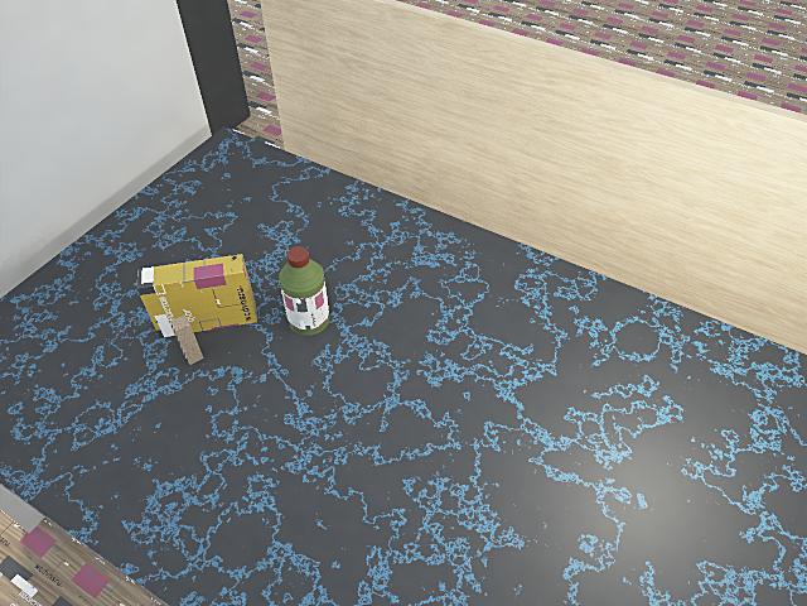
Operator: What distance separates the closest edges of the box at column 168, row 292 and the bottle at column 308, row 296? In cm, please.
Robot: 4.8
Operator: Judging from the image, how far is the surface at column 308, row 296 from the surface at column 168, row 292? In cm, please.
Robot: 19.9
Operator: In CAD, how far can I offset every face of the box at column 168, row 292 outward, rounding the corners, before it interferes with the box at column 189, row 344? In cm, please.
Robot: 3.3
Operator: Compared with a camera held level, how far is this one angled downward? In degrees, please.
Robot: 50
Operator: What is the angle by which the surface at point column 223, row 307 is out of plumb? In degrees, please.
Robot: 0
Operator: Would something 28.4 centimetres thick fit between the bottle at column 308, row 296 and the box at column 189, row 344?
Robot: No.
